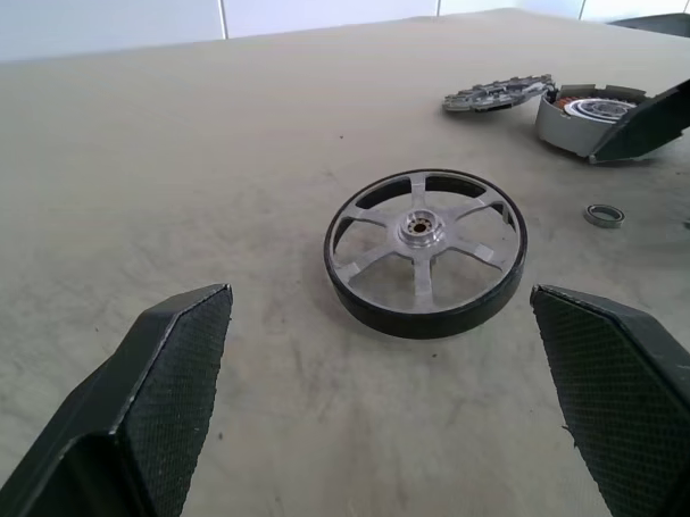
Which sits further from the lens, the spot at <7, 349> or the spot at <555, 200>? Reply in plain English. In terms of distance to the camera, between the spot at <555, 200> and the spot at <7, 349> the larger belongs to the spot at <555, 200>.
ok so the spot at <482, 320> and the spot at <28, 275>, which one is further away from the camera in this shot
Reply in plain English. Looking at the spot at <482, 320> and the spot at <28, 275>, the one further back is the spot at <28, 275>.
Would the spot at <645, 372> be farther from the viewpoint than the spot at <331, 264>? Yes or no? no
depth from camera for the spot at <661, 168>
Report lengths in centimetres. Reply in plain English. The image puts the spot at <661, 168> at a depth of 31.3 cm.
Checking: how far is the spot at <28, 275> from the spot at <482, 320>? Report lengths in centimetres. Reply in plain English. In the real scene, the spot at <28, 275> and the spot at <482, 320> are separated by 22.0 cm, point to point.
